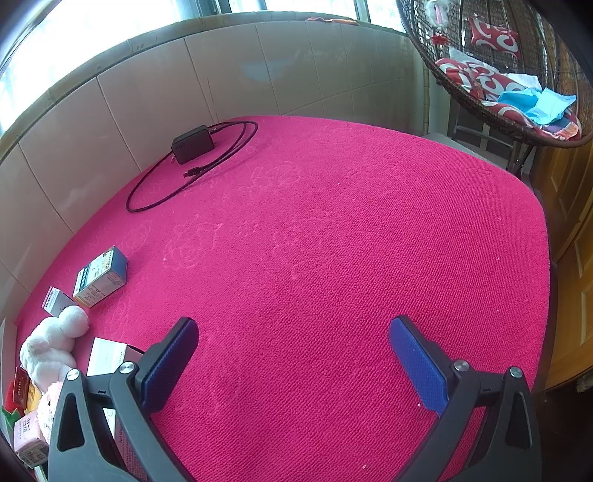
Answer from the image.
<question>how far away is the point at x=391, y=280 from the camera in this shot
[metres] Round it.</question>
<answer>About 0.13 metres.</answer>
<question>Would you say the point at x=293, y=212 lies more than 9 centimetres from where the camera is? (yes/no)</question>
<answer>Yes.</answer>
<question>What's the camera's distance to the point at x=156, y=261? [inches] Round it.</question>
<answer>About 7 inches.</answer>
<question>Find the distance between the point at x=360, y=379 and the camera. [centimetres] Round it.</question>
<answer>About 10 centimetres.</answer>
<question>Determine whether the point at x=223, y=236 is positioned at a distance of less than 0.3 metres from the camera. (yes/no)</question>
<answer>Yes.</answer>
